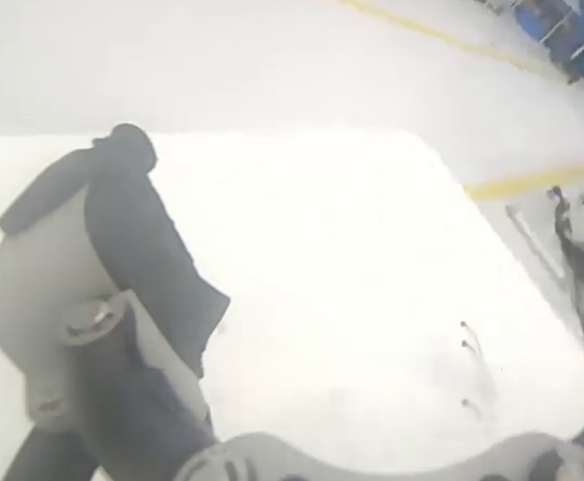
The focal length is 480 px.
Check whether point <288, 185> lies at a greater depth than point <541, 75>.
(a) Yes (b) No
b
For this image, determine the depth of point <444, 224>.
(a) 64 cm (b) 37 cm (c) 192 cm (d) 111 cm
a
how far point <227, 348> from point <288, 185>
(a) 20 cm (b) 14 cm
a
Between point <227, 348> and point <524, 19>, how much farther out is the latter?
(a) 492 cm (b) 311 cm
a
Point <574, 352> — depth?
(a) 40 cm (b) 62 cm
b
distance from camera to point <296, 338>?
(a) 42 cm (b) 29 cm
a
